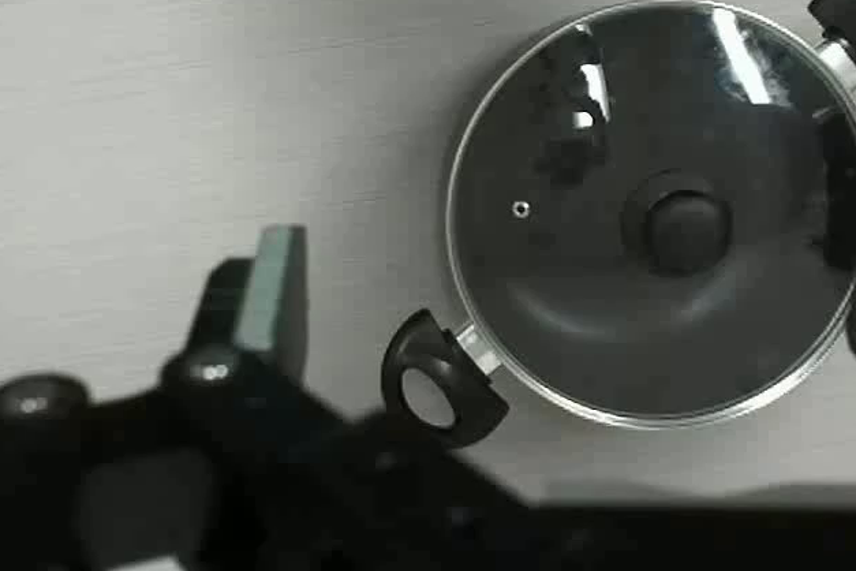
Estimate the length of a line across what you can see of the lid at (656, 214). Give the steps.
Actual span ≈ 25.0 cm
Endpoints: (592, 416), (723, 6)
Span in the image = √((723 − 592)² + (416 − 6)²) = 430 px
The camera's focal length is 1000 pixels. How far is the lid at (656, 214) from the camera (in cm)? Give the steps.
Depth = focal length × actual span ÷ span in the image = 1000 × 25.0 ÷ 430 = 58.1 cm
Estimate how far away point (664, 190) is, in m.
0.571
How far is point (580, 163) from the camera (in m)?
0.592
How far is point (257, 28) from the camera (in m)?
0.692
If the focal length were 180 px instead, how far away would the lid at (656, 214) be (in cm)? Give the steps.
Depth = focal length × actual span ÷ span in the image = 180 × 25.0 ÷ 430 = 10.5 cm
